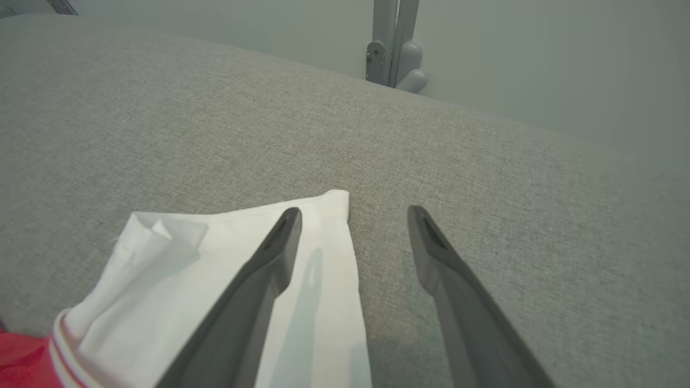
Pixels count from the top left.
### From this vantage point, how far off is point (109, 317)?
0.11 metres

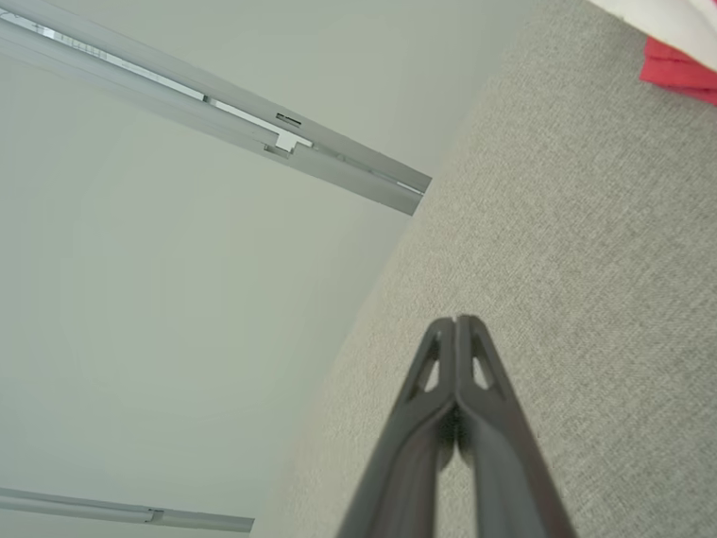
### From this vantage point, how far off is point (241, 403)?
0.96 metres

